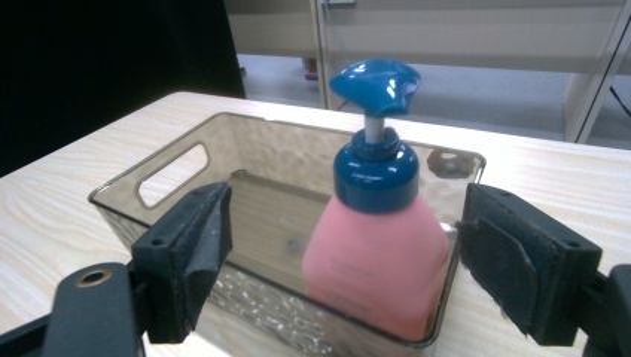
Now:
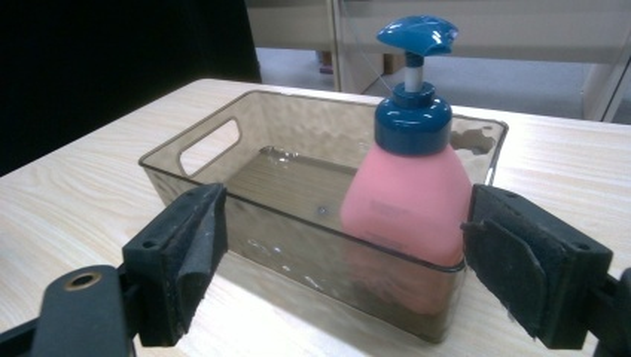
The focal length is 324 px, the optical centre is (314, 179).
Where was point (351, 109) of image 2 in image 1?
[324, 135]
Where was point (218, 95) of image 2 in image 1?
[192, 111]
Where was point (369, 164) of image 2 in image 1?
[329, 218]
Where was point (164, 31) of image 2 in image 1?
[143, 39]
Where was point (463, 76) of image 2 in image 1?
[448, 83]
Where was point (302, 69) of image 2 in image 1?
[288, 75]
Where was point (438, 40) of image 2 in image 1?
[392, 95]
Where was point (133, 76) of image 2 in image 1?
[110, 85]
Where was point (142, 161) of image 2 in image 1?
[92, 197]
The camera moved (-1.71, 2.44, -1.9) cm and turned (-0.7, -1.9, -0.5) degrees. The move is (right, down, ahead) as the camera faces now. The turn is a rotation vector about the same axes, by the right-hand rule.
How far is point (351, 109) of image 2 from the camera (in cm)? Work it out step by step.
In image 1: (324, 135)
Lens distortion: small
With the camera's turn undone = (324, 135) rotated by (0.7, 1.9, 0.5) degrees = (335, 131)
Parallax in y = 131 - 109 = 22 px
Pixels from centre = 131 - 179 = -48 px
Depth = (focal length * move down - pixels from centre * move ahead) / parallax = (324 * 2.44 - (-48) * (-1.9)) / 22 = (790.56 - 91.2) / 22 = 699.36 / 22 = 31.8 cm
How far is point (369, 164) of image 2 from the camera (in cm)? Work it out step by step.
In image 1: (329, 218)
Lens distortion: small
With the camera's turn undone = (329, 218) rotated by (0.7, 1.9, 0.5) degrees = (339, 214)
Parallax in y = 214 - 164 = 50 px
Pixels from centre = 214 - 179 = 35 px
Depth = (focal length * move down - pixels from centre * move ahead) / parallax = (324 * 2.44 - 35 * (-1.9)) / 50 = (790.56 - (-66.5)) / 50 = 857.06 / 50 = 17.1 cm
